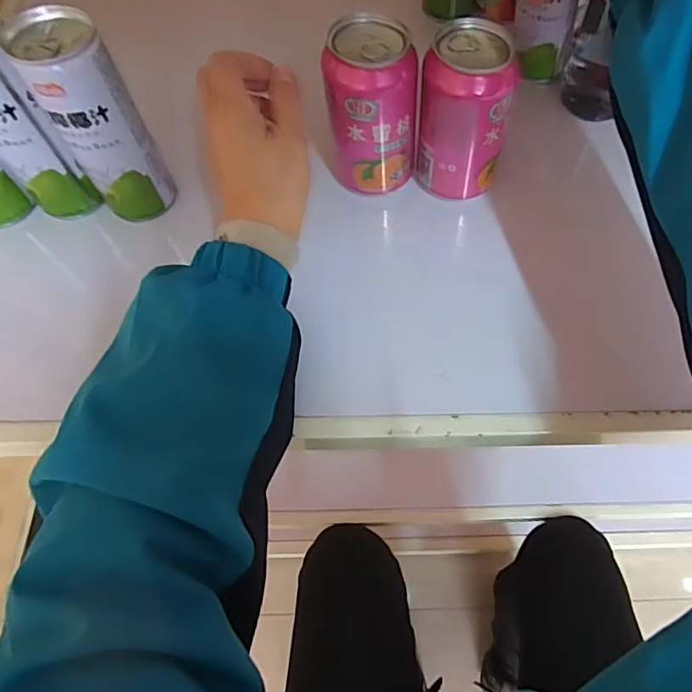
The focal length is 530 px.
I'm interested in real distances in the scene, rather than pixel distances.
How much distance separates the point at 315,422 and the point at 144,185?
21.7 cm

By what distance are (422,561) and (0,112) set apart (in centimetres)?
92.6

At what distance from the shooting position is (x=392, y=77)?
0.355 meters

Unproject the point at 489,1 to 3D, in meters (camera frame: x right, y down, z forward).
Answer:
(0.144, -0.341, 0.520)

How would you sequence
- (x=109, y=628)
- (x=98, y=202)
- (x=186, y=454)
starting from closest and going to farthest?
1. (x=109, y=628)
2. (x=186, y=454)
3. (x=98, y=202)

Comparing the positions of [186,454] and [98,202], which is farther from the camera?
[98,202]

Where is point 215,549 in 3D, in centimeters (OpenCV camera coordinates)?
(-6.6, 10.7, 28.9)

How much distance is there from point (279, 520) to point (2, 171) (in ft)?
1.541

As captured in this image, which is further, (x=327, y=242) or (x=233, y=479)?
(x=327, y=242)

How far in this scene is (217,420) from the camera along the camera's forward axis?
29.5 cm

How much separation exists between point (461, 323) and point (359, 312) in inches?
2.88

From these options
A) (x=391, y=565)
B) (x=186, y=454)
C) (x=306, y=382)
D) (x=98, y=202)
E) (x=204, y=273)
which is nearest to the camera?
(x=186, y=454)

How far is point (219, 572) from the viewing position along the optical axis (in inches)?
11.39

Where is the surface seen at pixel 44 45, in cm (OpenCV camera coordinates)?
(-17.0, -17.2, 33.8)

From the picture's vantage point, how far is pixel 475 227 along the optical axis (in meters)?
0.409

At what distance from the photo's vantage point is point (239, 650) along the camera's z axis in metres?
0.279

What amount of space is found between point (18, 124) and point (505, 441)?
370mm

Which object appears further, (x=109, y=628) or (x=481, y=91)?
(x=481, y=91)

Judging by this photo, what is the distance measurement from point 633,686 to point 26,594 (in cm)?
26.0

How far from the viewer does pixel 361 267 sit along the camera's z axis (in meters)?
0.391

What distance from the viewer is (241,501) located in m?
0.307

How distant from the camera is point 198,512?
28.5cm

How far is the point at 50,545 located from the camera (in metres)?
0.271
